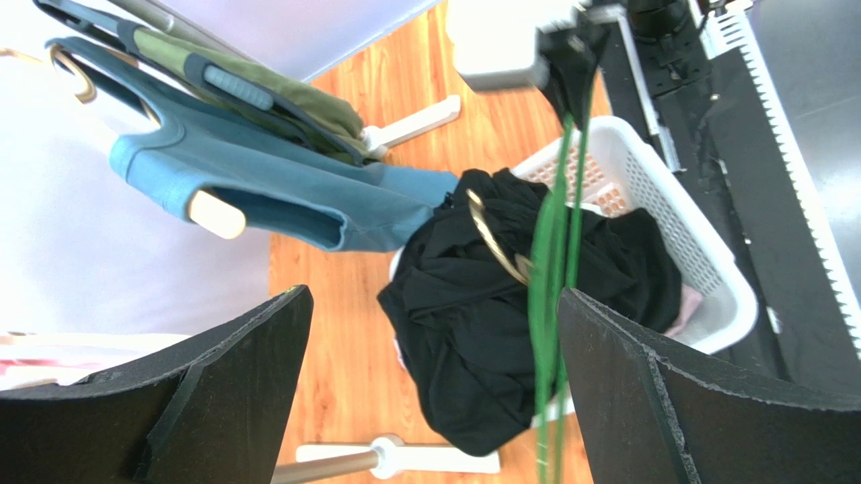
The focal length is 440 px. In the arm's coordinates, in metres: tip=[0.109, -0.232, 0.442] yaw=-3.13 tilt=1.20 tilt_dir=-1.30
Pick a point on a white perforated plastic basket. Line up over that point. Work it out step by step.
White perforated plastic basket: at (629, 180)
Where the gripper would land: (648, 341)
Offset right in the image: about 0.003 m
Offset up in the image: about 0.186 m
Image right, in the arm's axes = (cos(yaw), sin(yaw)) = (cos(-3.13), sin(-3.13)) = (-1.000, -0.012)
Image up, in the arm's axes = (-sin(yaw), cos(yaw)) = (0.012, -1.000)
Move = offset right * image right + offset up * image up = 0.003 * (-1.000, -0.012) + 0.186 * (0.012, -1.000) = (-0.001, -0.186) m
Goal = tip + move = (0.109, -0.232) + (-0.001, -0.186) = (0.108, -0.418) m
Distance to move = sqrt((-0.001)^2 + (-0.186)^2) = 0.186 m
Lined up before moving (within 0.02 m)? 0.186 >= 0.02, so no
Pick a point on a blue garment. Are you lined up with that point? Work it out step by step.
Blue garment: at (309, 189)
Where the gripper would land: (648, 341)
Offset right in the image: about -0.296 m
Offset up in the image: about 0.164 m
Image right, in the arm's axes = (cos(yaw), sin(yaw)) = (cos(-3.13), sin(-3.13)) = (-1.000, -0.012)
Image up, in the arm's axes = (-sin(yaw), cos(yaw)) = (0.012, -1.000)
Move = offset right * image right + offset up * image up = -0.296 * (-1.000, -0.012) + 0.164 * (0.012, -1.000) = (0.298, -0.160) m
Goal = tip + move = (0.109, -0.232) + (0.298, -0.160) = (0.407, -0.392) m
Distance to move = sqrt(0.298^2 + (-0.160)^2) = 0.338 m
Lined up (within 0.02 m)? 0.338 >= 0.02, so no
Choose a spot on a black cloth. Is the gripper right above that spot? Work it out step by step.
Black cloth: at (453, 300)
Where the gripper would land: (648, 341)
Offset right in the image: about -0.168 m
Offset up in the image: about 0.041 m
Image right, in the arm's axes = (cos(yaw), sin(yaw)) = (cos(-3.13), sin(-3.13)) = (-1.000, -0.012)
Image up, in the arm's axes = (-sin(yaw), cos(yaw)) = (0.012, -1.000)
Move = offset right * image right + offset up * image up = -0.168 * (-1.000, -0.012) + 0.041 * (0.012, -1.000) = (0.168, -0.039) m
Goal = tip + move = (0.109, -0.232) + (0.168, -0.039) = (0.277, -0.271) m
Distance to move = sqrt(0.168^2 + (-0.039)^2) = 0.172 m
Lined up (within 0.02 m)? 0.172 >= 0.02, so no
